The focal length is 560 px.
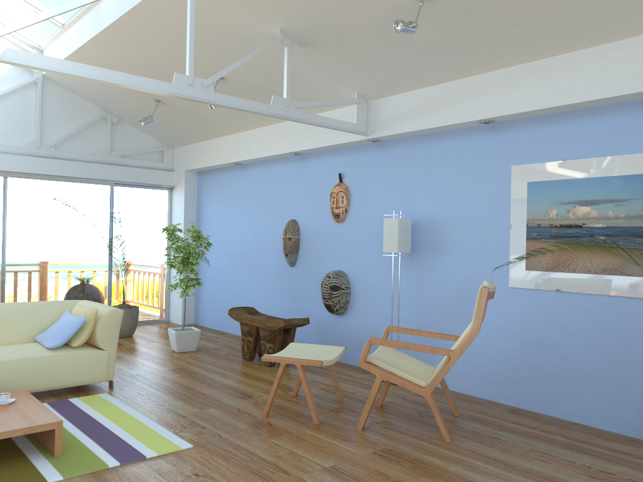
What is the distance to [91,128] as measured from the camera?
7449mm

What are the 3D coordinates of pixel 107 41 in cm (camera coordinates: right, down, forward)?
(-217, -202, 563)

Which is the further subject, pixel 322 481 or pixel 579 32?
pixel 579 32

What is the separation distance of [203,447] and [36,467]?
88 centimetres

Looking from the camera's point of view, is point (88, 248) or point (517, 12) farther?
point (88, 248)

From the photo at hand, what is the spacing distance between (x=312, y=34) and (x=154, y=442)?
3.21 meters

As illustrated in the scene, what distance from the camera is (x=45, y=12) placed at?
3351 millimetres

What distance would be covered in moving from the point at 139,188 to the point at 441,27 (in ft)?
17.5

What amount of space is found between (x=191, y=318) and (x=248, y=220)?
6.33 feet

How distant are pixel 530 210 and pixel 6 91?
6150mm

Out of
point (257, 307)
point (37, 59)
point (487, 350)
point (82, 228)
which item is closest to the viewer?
point (37, 59)

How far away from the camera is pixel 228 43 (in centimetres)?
498

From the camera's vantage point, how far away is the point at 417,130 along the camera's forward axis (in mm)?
4783

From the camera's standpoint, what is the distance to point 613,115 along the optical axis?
375cm

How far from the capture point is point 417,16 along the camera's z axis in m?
3.63

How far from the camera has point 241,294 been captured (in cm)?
713

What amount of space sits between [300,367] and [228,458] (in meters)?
0.84

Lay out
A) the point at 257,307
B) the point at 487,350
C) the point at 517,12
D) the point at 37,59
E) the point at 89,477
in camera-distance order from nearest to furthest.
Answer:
1. the point at 89,477
2. the point at 37,59
3. the point at 517,12
4. the point at 487,350
5. the point at 257,307

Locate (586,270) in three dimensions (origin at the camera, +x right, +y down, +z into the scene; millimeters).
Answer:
(1839, 207, 3860)

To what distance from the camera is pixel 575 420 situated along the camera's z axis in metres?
3.91

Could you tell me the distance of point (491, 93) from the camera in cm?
423

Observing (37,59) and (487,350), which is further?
(487,350)

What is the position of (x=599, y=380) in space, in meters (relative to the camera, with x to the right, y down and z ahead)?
(1.90, 0.95, 3.79)
